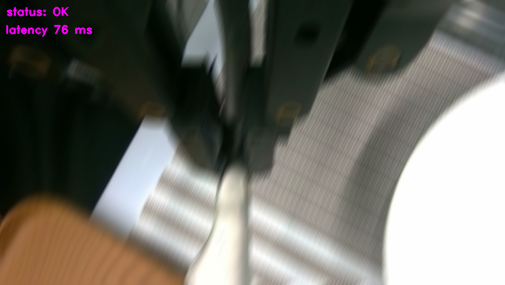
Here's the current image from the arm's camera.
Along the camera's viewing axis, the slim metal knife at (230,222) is 9 cm out.
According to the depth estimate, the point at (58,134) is 20 cm from the camera.
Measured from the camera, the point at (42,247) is 19 cm away.
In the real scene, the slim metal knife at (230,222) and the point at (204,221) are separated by 10 cm, point to point.
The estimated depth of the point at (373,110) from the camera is 18 cm.
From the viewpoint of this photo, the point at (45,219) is 19 cm away.
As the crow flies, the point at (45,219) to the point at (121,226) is 6 cm.
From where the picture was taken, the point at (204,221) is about 18 cm away.
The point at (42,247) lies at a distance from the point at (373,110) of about 25 cm.
